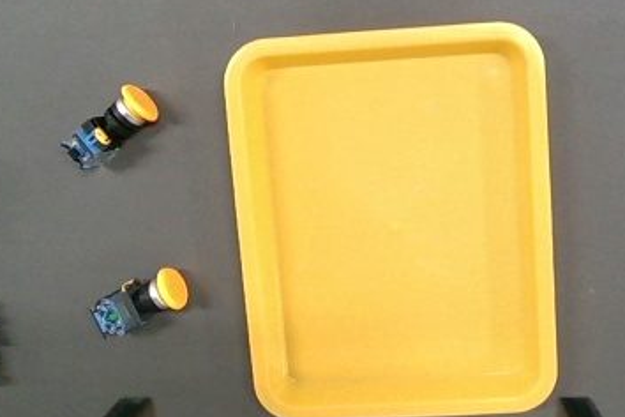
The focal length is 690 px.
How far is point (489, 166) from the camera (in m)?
0.59
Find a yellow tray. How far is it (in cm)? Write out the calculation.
Position in the image: (389, 151)
Endpoints: (381, 31), (404, 416)
Apparent size = √((404 - 381)² + (416 - 31)²) = 386 px
Actual size ≈ 33.1 cm
Depth = focal length · actual size / apparent size = 690 · 33.1 / 386 = 59.2 cm
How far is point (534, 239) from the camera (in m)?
0.58
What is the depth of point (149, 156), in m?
0.61
